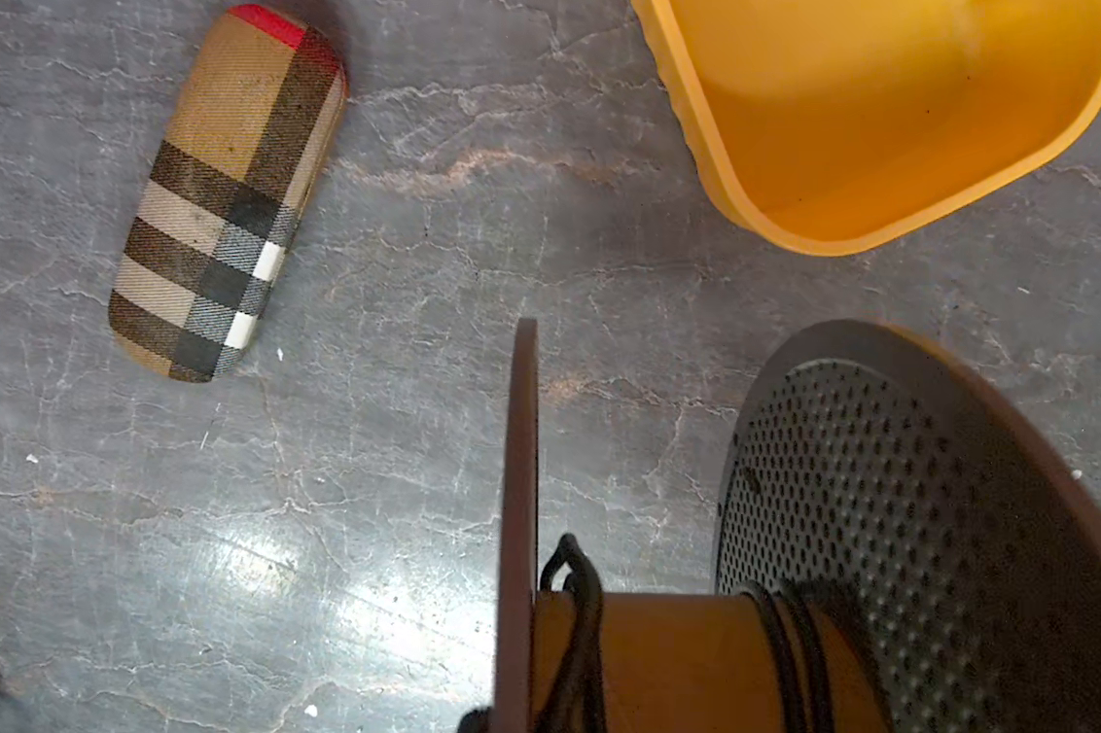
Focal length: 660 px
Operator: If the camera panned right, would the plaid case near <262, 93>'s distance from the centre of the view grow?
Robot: yes
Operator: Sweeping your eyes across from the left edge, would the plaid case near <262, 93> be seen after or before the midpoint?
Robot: before
